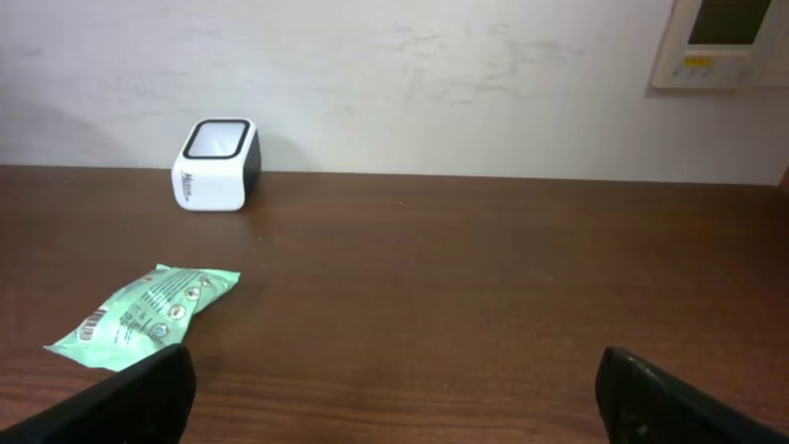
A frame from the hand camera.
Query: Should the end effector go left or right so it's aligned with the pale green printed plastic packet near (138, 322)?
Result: left
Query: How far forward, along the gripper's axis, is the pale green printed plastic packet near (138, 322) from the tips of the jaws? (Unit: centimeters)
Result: around 14.2cm
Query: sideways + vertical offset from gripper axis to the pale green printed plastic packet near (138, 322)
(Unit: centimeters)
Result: left by 17.1cm, down by 10.3cm
